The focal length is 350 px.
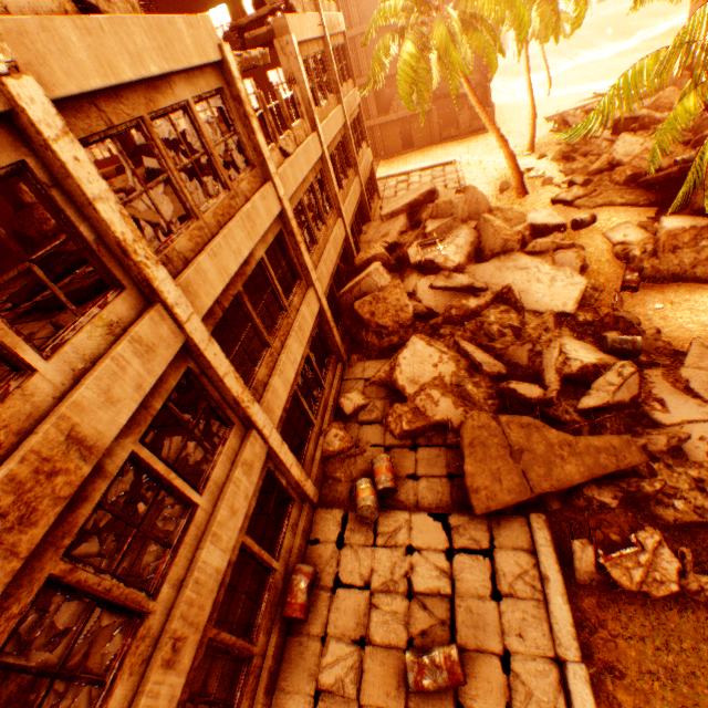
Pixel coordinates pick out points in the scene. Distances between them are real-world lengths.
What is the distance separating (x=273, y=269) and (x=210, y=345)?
278 inches

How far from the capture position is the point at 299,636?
23.4 feet

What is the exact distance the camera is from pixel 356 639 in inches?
270

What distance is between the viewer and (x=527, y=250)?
13867 mm

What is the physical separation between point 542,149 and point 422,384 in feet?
75.3

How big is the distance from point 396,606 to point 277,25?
15471 millimetres

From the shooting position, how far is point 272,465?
7617 millimetres

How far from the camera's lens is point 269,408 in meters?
7.46

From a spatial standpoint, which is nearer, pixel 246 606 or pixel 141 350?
pixel 141 350

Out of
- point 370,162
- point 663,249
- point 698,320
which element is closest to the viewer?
point 698,320

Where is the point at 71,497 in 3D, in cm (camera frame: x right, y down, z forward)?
(-289, 147, 362)

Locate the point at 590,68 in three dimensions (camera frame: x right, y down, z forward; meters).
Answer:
(33.03, -39.99, 49.50)

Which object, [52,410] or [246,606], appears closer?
[52,410]

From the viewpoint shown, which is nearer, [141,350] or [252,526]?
[141,350]

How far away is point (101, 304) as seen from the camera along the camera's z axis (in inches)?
170

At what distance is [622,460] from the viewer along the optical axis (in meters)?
7.50

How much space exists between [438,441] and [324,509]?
3.47 metres

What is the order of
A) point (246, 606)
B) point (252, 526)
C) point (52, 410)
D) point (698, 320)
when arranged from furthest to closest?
point (698, 320) > point (252, 526) > point (246, 606) > point (52, 410)

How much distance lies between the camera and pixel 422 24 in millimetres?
16266

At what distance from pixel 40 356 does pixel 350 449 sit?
25.0 ft

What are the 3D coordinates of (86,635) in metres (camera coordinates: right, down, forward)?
(-3.72, 3.92, 4.93)

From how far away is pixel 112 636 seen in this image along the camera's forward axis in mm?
4836

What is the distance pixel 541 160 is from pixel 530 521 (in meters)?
21.7
